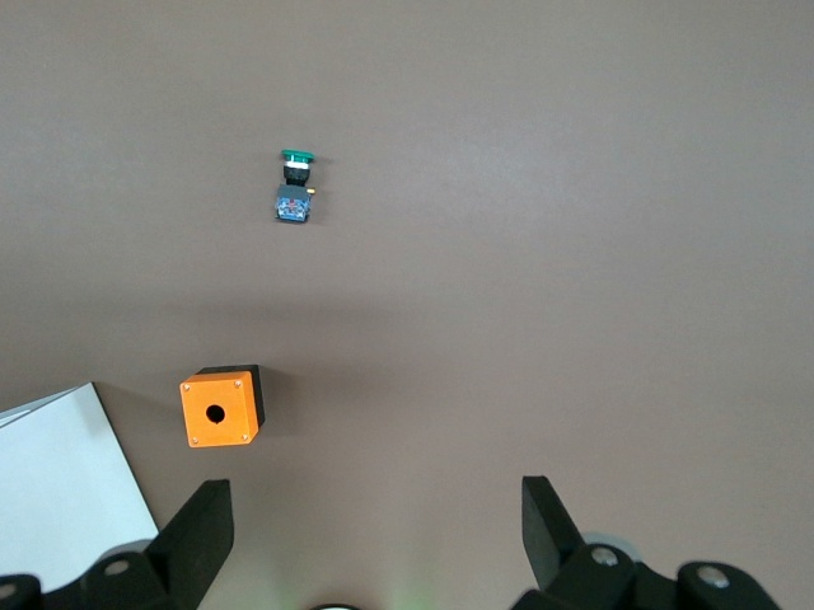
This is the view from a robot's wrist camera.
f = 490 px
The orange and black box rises 2.5in from the work surface.
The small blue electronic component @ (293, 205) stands 1.0in high.
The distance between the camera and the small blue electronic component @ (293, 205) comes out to 21.8in.
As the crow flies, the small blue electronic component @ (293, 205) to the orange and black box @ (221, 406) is 9.4in.
